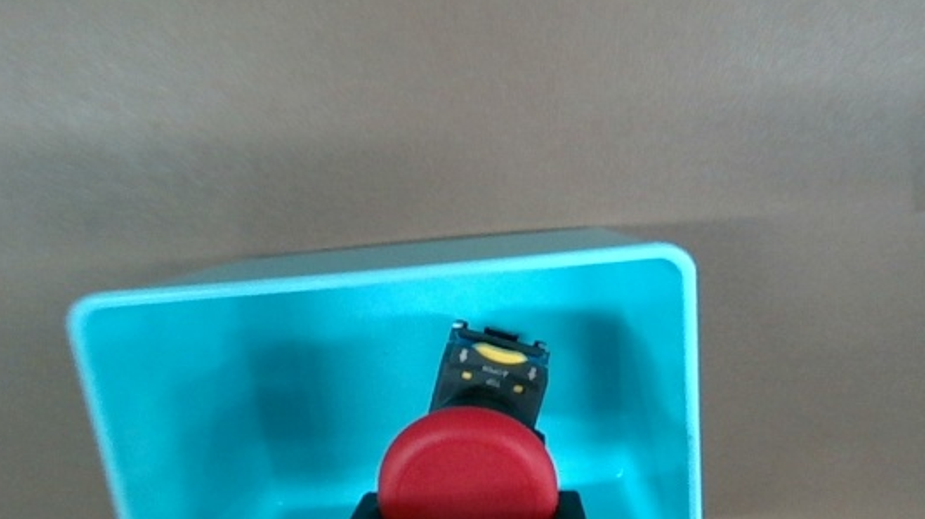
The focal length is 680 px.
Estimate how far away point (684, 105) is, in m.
0.210
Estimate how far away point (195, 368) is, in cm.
19.4
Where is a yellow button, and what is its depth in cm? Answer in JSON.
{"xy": [502, 356], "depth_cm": 18.1}
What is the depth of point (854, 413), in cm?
23.7
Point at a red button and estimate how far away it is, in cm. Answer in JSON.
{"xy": [467, 485], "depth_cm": 14.2}
